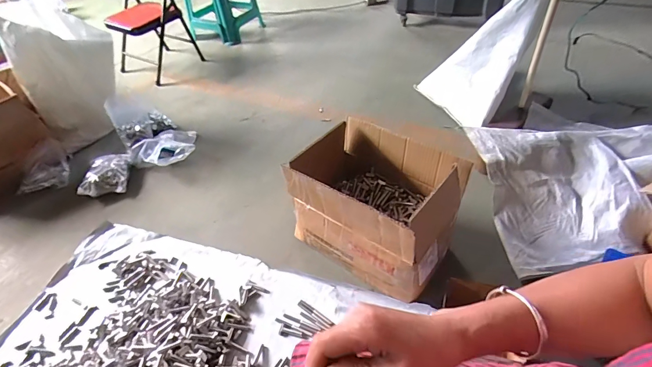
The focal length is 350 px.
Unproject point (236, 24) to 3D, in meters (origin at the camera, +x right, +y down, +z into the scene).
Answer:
(-0.495, -0.886, 1.949)

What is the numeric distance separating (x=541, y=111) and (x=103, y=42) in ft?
5.062

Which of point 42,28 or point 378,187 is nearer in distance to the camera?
point 378,187

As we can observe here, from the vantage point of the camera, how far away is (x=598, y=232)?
852mm

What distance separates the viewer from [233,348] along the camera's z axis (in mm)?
756

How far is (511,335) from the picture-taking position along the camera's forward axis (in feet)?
0.951

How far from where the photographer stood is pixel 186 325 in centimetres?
75.1

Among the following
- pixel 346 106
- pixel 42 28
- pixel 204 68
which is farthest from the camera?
pixel 204 68

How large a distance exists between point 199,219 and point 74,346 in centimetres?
40.4

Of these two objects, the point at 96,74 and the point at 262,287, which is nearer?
the point at 262,287

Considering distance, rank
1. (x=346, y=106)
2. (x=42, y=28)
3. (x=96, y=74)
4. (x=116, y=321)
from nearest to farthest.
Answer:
(x=116, y=321) → (x=42, y=28) → (x=96, y=74) → (x=346, y=106)

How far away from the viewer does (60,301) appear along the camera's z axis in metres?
0.896

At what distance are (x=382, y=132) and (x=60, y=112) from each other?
123.1cm

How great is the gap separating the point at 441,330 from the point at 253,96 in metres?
1.465

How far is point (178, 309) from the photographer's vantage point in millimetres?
810

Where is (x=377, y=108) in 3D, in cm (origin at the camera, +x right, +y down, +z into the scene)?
(22.7, -33.2, 154.9)

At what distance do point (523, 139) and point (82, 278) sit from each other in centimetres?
130.8

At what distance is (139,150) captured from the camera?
128.4cm

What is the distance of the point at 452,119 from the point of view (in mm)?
1490

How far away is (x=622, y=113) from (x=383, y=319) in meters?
1.472

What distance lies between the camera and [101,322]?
2.709ft

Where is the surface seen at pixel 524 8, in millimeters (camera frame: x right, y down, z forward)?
(607, -536, 1073)
